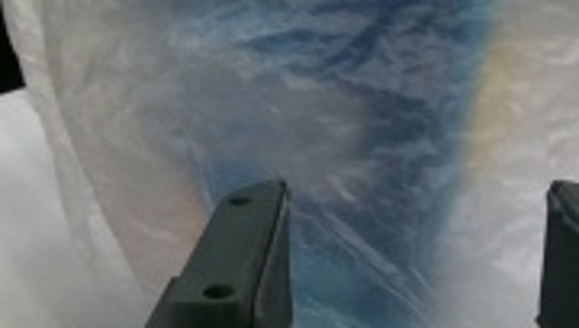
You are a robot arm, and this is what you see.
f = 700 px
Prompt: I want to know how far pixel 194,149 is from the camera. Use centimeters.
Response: 20.4 centimeters

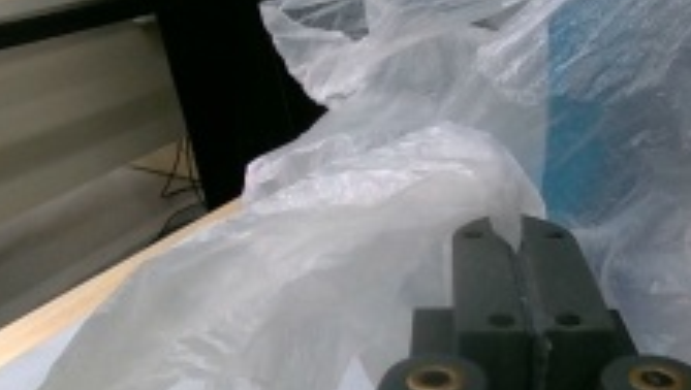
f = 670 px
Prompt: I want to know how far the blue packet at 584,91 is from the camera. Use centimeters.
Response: 14.2 centimeters

